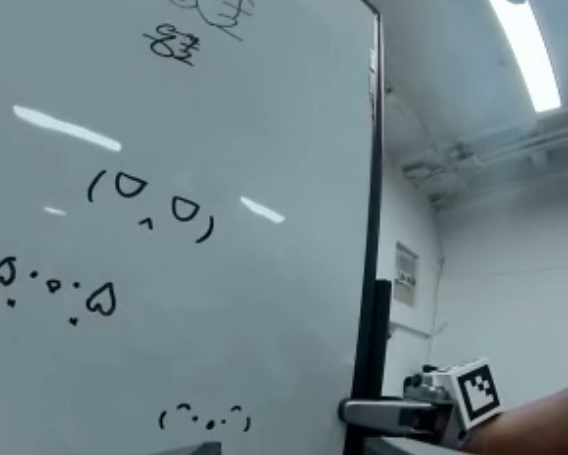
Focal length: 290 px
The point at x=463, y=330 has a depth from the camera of 263.6 cm.
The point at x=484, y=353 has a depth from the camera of 236.0 cm.
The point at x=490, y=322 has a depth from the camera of 245.9 cm.
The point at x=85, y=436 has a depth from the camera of 13.7 cm.
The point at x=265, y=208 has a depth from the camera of 27.1 cm.
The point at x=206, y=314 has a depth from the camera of 21.2 cm.
